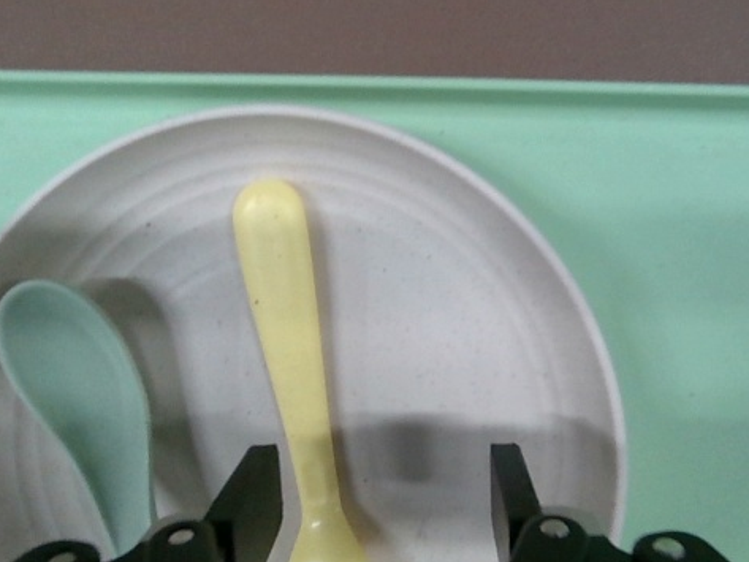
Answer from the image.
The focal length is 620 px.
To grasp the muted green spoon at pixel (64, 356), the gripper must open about 3.2 cm.
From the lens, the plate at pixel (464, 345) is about 19.1 cm away.
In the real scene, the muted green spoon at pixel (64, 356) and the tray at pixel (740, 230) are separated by 20.9 cm, point to point.
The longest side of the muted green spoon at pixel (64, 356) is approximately 7.5 cm.
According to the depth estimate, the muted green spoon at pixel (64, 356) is 18.3 cm from the camera.
